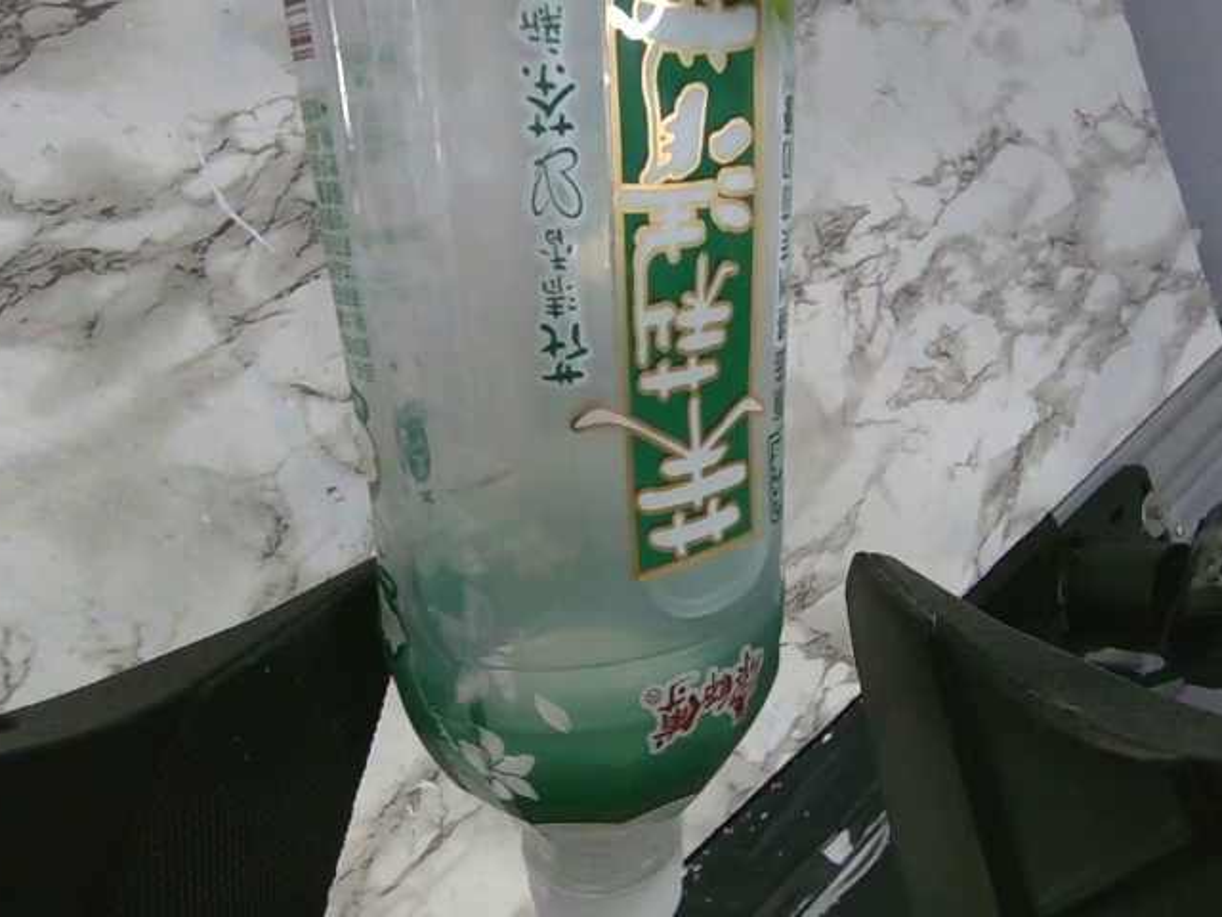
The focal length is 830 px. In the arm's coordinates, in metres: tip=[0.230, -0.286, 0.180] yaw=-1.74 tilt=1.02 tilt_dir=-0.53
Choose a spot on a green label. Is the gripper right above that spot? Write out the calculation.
Green label: at (682, 42)
Spot straight below the gripper: (624, 571)
Gap right in the picture ≈ -0.025 m (as if seen from straight overhead; perspective puts the point's pixel right of the landing spot)
Gap up in the picture ≈ 0.061 m
Picture right, in the arm's axes = (cos(yaw), sin(yaw)) = (cos(-1.74), sin(-1.74)) = (-0.168, -0.986)
Picture up, in the arm's axes = (-sin(yaw), cos(yaw)) = (0.986, -0.168)
Move = gap right × picture right + gap up × picture up = -0.025 × (-0.168, -0.986) + 0.061 × (0.986, -0.168) = (0.064, 0.014) m
Goal = tip + move = (0.230, -0.286) + (0.064, 0.014) = (0.294, -0.272) m
Length of the move = √(0.064² + 0.014²) = 0.066 m
Lined up (within 0.02 m)? 0.066 ≥ 0.02, so no
